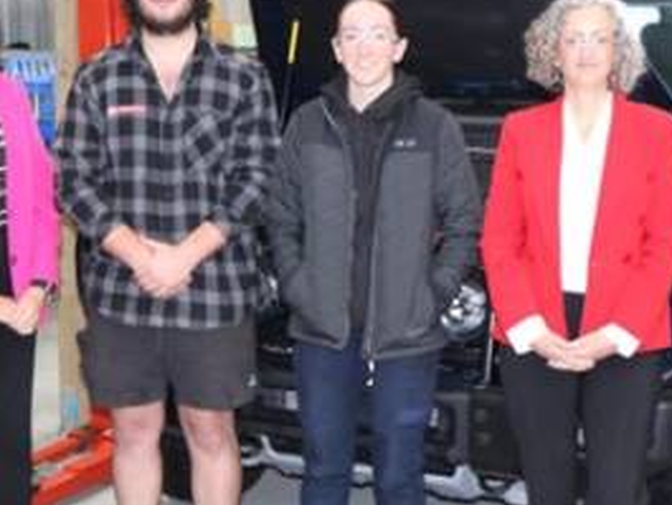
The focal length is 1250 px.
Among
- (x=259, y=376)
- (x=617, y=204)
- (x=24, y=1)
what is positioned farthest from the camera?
(x=24, y=1)

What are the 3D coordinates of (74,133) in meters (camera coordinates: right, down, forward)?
(-0.60, -0.27, 2.86)

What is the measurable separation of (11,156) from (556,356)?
4.15 feet

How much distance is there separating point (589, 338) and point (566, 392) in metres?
0.15

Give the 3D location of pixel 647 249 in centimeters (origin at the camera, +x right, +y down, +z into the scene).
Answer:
(65, -1, 259)

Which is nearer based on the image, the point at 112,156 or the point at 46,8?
the point at 112,156

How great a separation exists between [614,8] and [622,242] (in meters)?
0.50

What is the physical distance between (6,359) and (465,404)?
106cm

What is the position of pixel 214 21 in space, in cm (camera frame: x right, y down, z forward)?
(-63, -119, 643)

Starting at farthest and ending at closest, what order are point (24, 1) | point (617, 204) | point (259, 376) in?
1. point (24, 1)
2. point (259, 376)
3. point (617, 204)

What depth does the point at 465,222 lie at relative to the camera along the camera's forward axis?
2793 mm

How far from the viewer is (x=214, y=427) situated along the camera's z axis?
118 inches

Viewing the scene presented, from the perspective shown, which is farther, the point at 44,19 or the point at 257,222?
the point at 44,19

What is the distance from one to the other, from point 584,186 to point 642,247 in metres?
0.18

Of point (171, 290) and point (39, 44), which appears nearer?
point (171, 290)

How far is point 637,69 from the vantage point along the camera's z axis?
2658 mm

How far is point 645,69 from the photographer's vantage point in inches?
110

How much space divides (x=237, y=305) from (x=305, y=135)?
0.42 m

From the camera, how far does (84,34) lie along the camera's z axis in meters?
4.06

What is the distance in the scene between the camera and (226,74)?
9.42 feet

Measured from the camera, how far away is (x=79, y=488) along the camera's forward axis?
4059mm

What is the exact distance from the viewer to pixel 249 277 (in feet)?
9.53

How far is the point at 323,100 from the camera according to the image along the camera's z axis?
9.39 ft
